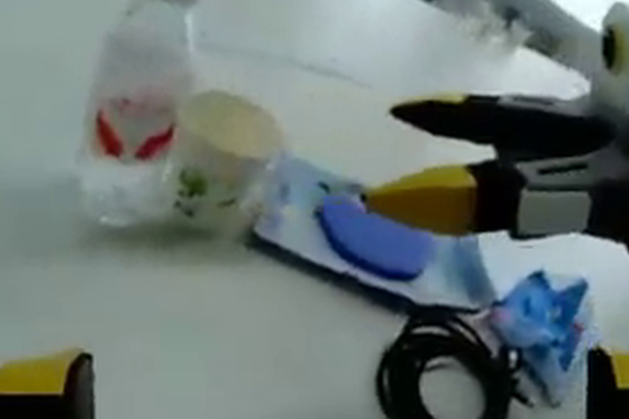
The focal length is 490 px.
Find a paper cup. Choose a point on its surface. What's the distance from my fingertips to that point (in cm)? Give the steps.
Where the fingertips would meet: pixel (315, 339), depth ≈ 12.4 cm
Paper cup: pixel (229, 137), depth ≈ 30.5 cm
Ahead = object depth - fingertip depth = 30.5 - 12.4 = 18.1 cm
Right of the fingertips ≈ -5.9 cm
Down from the fingertips ≈ -6.0 cm
Straight-line distance = sqrt(ahead^2 + right^2 + down^2) = sqrt(18.1^2 + (-5.9)^2 + (-6.0)^2) = 20.0 cm
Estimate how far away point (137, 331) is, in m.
0.249
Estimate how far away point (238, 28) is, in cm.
62.0
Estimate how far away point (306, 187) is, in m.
0.405
